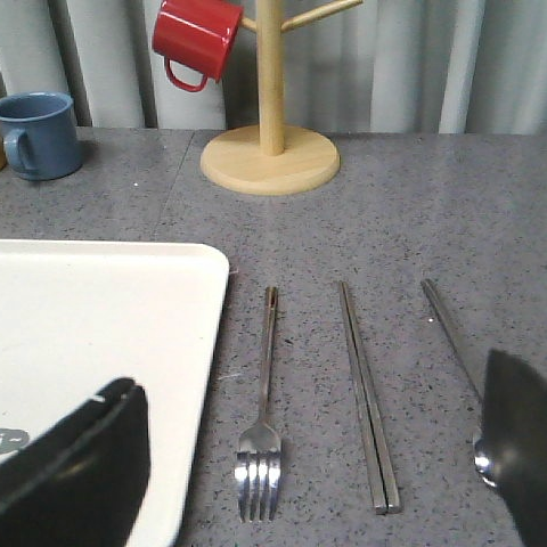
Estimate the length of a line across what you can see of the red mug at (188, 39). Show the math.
True size ≈ 6.9 cm
Edges: (155, 29), (229, 53)
Apparent size = √((229 - 155)² + (53 - 29)²) = 78 px
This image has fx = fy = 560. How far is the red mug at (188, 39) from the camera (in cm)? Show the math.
Depth = focal length × true size / apparent size = 560 × 6.9 / 78 = 49.5 cm
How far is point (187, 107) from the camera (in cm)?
68.1
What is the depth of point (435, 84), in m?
0.665
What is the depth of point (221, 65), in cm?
52.8
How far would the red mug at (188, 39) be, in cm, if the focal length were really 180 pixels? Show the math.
Depth = focal length × true size / apparent size = 180 × 6.9 / 78 = 15.9 cm
